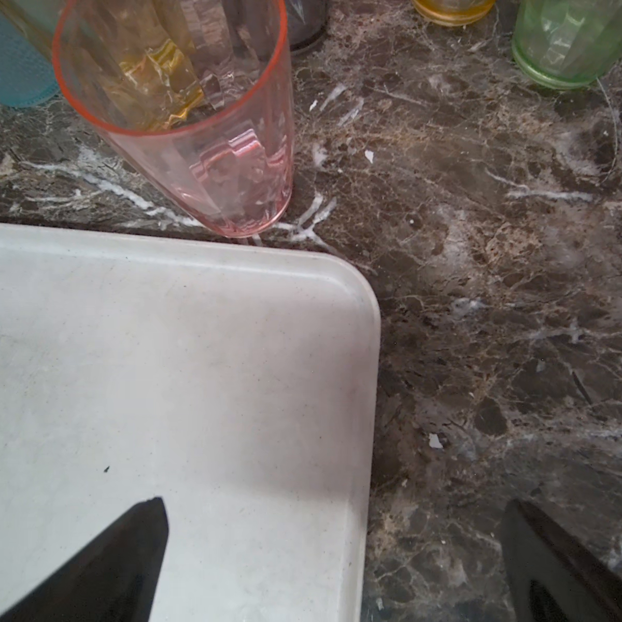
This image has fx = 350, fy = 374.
can you tell me if the short pink tumbler at (174, 72) is down or up from the tray at (67, 374) in the picture? -> Up
Pick the tray at (67, 374) as your reference: is the short pink tumbler at (174, 72) to the left or to the right in the frame? -> Right
moving the gripper 7.3 in forward: do the fingertips end up short of the short pink tumbler at (174, 72)? (Y/N) -> N
